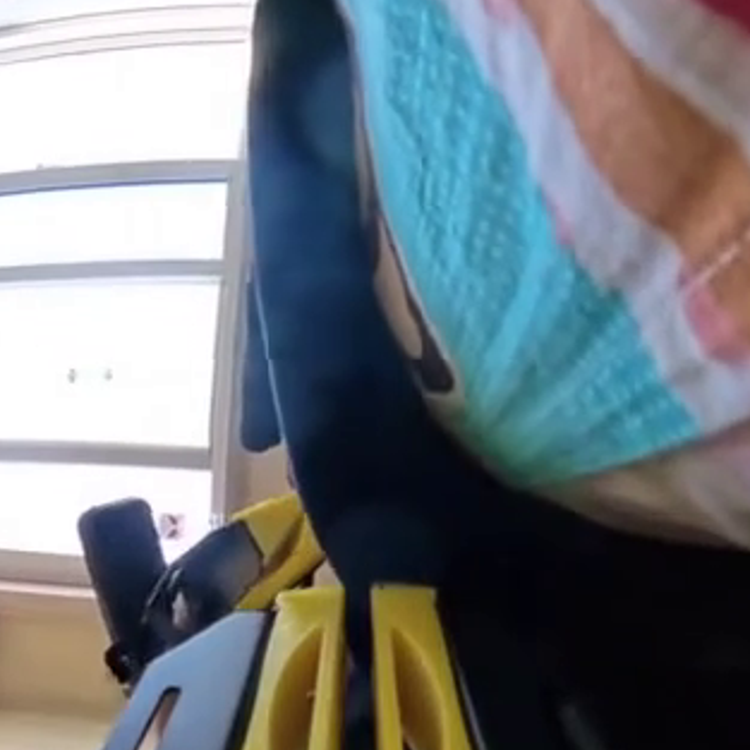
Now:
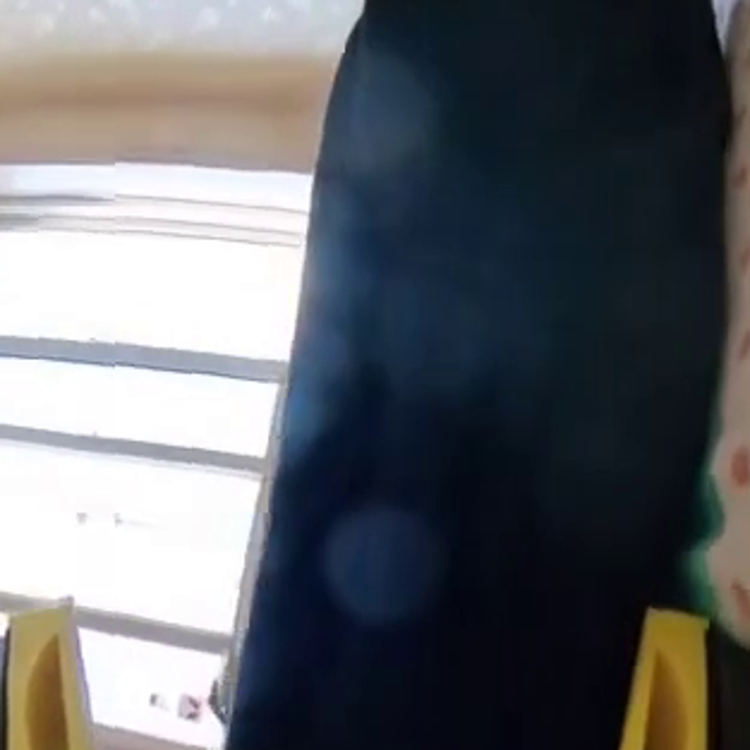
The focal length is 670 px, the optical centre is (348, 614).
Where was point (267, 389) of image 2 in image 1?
[216, 190]
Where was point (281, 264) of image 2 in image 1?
[218, 62]
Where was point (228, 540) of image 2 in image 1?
[194, 351]
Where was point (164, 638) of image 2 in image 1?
[139, 461]
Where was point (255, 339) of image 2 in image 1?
[197, 138]
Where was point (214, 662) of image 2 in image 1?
[194, 479]
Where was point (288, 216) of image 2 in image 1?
[219, 12]
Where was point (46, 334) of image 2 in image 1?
out of view
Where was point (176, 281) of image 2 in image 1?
[110, 96]
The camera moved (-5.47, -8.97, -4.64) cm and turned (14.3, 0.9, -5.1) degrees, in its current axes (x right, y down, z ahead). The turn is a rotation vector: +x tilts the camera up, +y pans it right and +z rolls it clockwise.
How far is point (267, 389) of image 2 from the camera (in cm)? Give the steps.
In image 1: (216, 190)
Lens distortion: too large to triangulate
Estimated depth ≈ 174.3 cm
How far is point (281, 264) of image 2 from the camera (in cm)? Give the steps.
In image 1: (218, 62)
Lens distortion: too large to triangulate
Estimated depth ≈ 177.1 cm
